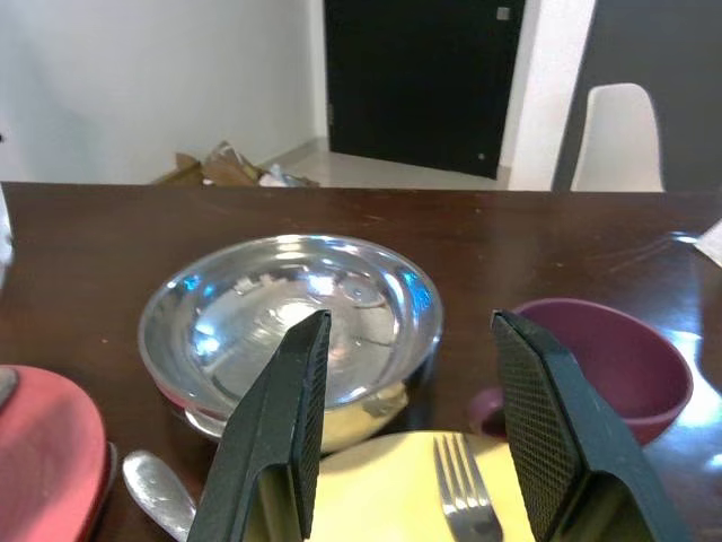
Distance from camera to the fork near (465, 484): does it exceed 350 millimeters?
no

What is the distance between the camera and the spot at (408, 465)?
240 millimeters

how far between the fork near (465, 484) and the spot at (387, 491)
42 millimeters

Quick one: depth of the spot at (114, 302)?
395 millimeters

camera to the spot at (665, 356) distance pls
260 millimeters

